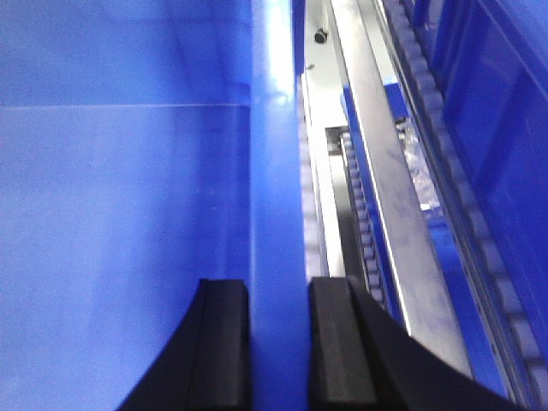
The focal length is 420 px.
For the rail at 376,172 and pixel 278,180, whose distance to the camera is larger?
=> The rail at 376,172
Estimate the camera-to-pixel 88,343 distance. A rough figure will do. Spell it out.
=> Twenty-six centimetres
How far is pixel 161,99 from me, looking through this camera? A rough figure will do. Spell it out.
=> Thirty-one centimetres
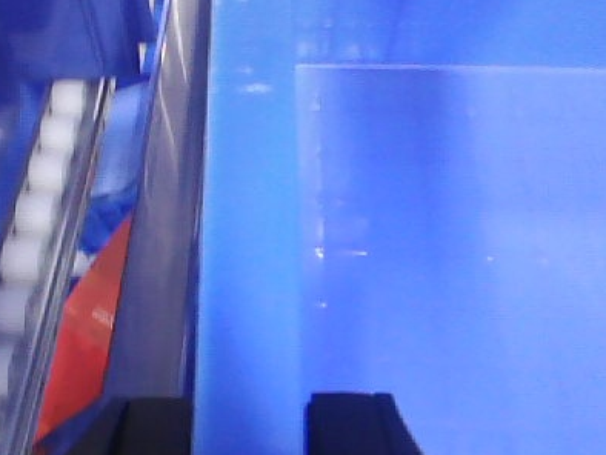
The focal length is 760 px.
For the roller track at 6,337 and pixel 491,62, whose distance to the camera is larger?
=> The roller track at 6,337
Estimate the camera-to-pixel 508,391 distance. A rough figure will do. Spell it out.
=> Twenty-eight centimetres
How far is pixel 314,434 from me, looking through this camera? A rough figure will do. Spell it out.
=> Ten centimetres
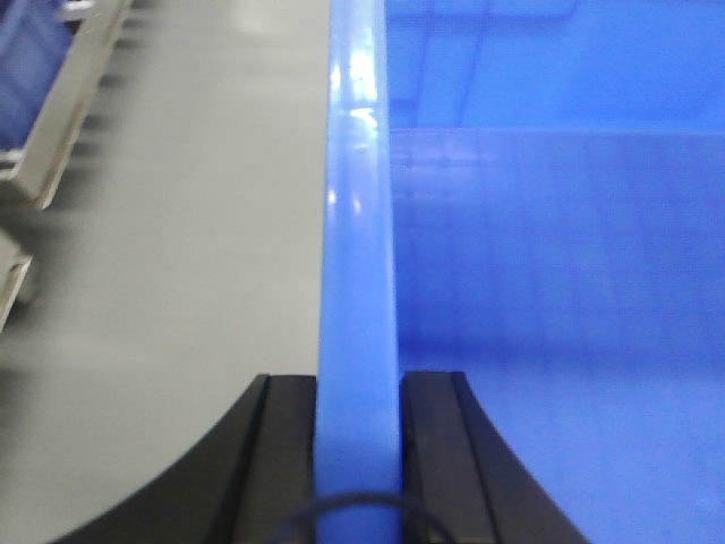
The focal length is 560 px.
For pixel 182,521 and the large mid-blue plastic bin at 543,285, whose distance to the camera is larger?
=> The large mid-blue plastic bin at 543,285
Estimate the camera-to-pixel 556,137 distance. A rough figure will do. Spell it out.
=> Thirty-six centimetres
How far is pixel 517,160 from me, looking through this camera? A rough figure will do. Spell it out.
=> Thirty-six centimetres
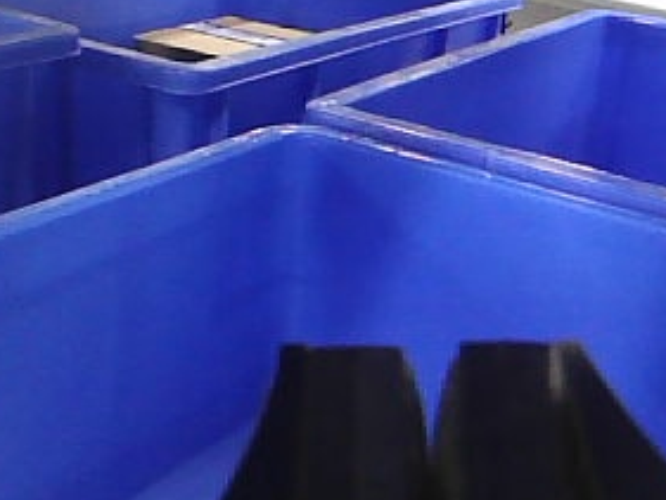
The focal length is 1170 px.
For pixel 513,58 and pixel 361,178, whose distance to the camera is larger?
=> Pixel 513,58
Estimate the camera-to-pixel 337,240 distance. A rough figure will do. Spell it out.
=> Fifty-nine centimetres
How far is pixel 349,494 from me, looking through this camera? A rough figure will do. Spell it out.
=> Nine centimetres
